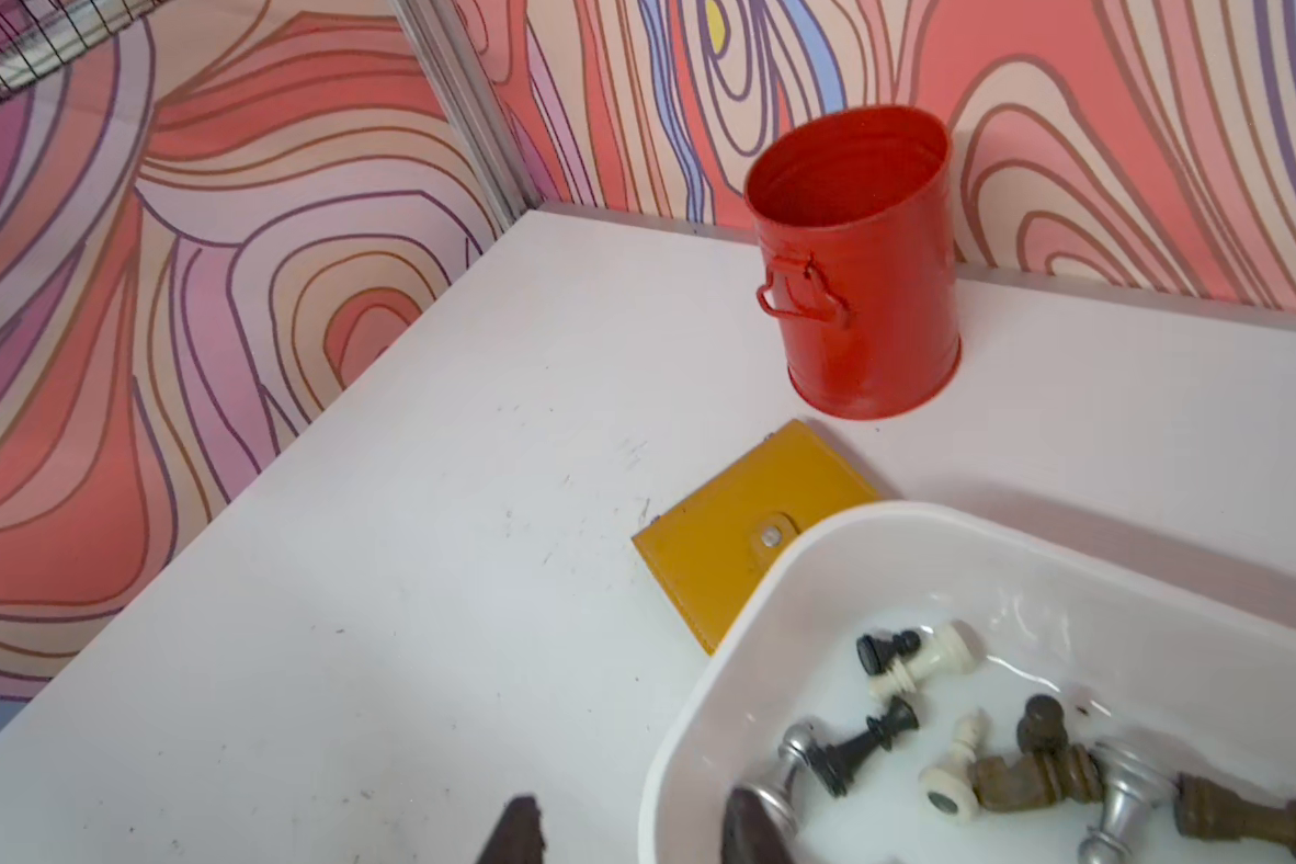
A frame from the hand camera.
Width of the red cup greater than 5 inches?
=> No.
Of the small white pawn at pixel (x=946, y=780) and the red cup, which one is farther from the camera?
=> red cup
